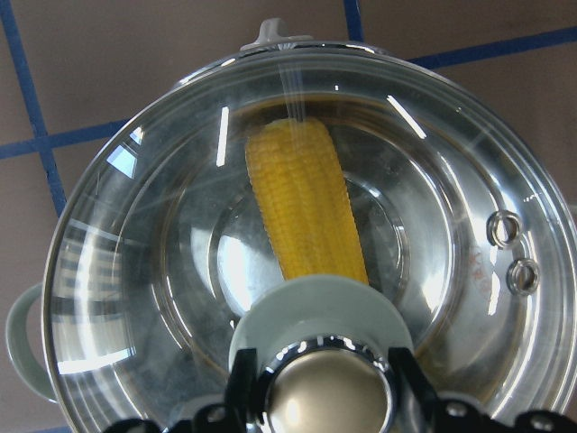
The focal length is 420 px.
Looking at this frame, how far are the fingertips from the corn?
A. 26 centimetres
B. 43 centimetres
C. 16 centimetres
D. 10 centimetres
D. 10 centimetres
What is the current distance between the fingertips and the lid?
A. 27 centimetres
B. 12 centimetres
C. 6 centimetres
B. 12 centimetres
